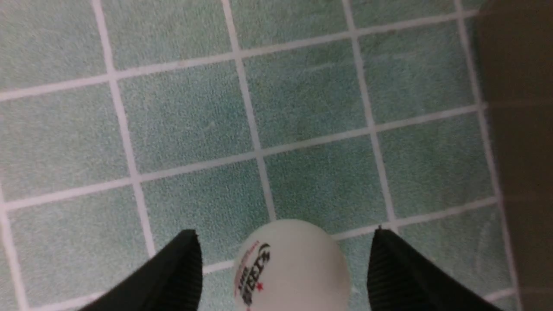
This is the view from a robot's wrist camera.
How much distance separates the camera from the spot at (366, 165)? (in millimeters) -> 161mm
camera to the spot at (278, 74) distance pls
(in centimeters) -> 15.8cm
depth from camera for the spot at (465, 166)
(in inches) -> 6.6in
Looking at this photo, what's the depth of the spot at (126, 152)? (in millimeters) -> 149mm
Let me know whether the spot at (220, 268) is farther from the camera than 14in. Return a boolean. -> false
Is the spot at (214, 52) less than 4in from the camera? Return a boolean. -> false
